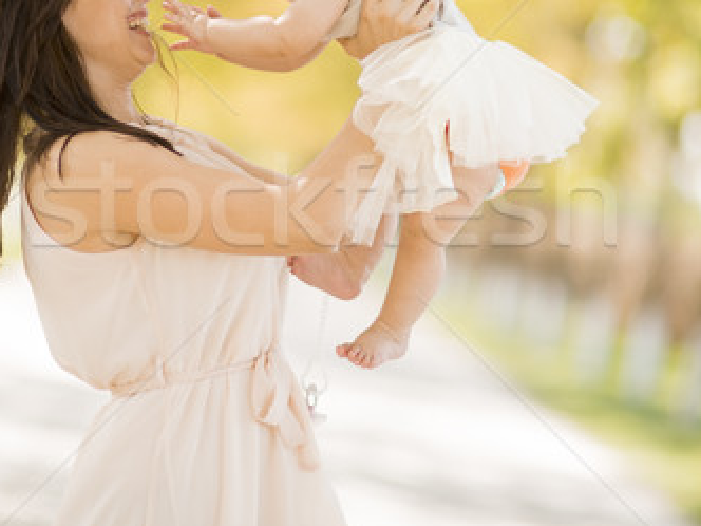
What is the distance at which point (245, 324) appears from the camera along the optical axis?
2239 millimetres

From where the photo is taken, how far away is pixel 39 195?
2.15 metres

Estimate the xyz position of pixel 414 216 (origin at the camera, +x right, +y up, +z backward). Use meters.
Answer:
(0.13, 0.09, -2.51)

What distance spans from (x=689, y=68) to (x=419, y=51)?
8.27 meters

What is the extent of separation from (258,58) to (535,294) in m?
14.7

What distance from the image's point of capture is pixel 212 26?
237 centimetres

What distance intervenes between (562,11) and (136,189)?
1347 cm

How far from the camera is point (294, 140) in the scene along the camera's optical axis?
2888 centimetres

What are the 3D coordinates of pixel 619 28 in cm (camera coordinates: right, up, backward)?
(279, 243, -1299)

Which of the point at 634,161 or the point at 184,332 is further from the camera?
the point at 634,161

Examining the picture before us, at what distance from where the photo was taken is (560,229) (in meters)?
14.9

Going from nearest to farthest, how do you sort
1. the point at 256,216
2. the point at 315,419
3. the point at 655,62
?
the point at 256,216 → the point at 315,419 → the point at 655,62

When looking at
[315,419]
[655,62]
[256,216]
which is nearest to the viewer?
[256,216]

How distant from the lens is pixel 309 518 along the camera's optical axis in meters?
2.28

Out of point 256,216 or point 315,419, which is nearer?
point 256,216

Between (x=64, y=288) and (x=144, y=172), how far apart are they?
27 cm

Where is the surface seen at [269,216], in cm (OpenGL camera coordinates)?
(-13, 8, -205)

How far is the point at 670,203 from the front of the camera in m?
13.3

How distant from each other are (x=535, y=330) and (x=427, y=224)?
1454 centimetres

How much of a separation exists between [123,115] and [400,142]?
1.75 feet

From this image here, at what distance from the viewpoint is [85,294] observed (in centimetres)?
219

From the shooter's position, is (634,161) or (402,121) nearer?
(402,121)

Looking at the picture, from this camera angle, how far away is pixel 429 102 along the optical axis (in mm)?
2256
